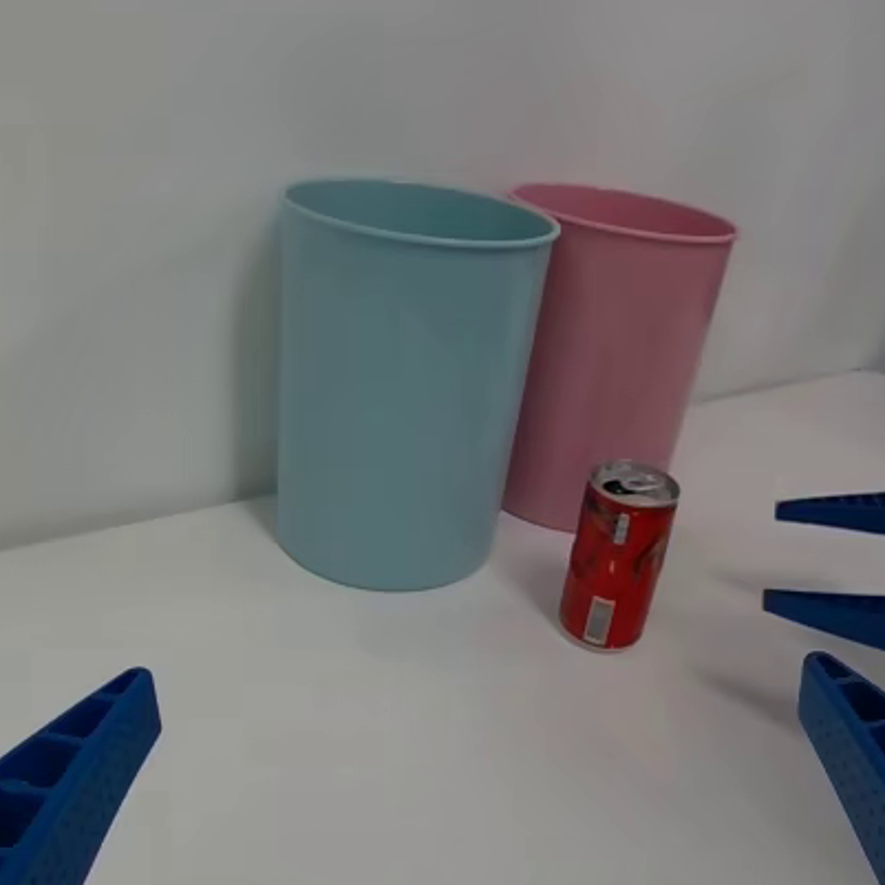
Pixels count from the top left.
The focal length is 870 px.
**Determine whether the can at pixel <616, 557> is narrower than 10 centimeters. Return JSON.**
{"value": true}

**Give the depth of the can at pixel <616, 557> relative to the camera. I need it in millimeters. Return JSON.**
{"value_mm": 473}

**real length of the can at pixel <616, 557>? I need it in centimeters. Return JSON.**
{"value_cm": 10.7}

